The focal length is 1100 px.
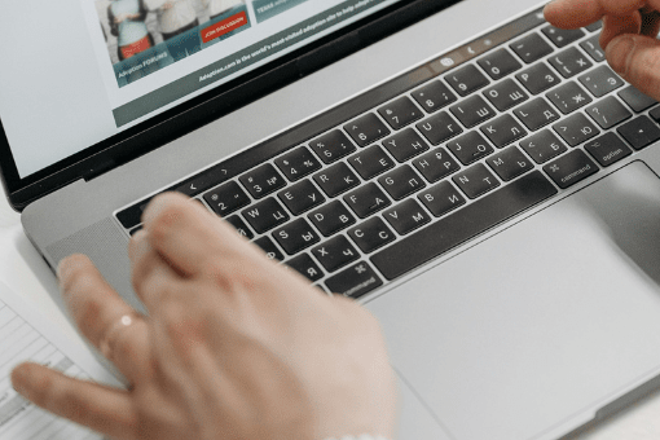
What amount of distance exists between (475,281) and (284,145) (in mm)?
171

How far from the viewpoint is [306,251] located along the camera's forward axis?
713 millimetres

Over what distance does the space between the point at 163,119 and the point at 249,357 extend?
0.77 ft

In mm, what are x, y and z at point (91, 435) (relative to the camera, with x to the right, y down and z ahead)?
(-138, 124, 668)

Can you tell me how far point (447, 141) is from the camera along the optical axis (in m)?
0.76

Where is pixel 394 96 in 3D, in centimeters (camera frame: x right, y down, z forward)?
(5, -9, 78)

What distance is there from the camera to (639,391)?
2.12 ft

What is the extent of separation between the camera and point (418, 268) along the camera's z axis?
2.30ft

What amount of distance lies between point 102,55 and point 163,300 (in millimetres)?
190

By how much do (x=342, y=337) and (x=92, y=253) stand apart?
200mm

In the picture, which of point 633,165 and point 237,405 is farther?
point 633,165

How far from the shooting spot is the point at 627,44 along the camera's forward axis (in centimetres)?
73

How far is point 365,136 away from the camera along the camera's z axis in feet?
2.50

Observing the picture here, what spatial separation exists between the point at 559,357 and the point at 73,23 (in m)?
0.37

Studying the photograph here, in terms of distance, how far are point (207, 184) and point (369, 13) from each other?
179 millimetres

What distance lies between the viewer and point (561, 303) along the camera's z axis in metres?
0.68

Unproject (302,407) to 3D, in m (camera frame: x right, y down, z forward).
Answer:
(-0.01, 0.10, 0.59)

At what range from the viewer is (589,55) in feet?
2.60

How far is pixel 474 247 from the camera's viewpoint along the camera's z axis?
2.31ft

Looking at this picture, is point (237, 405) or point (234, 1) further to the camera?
point (234, 1)
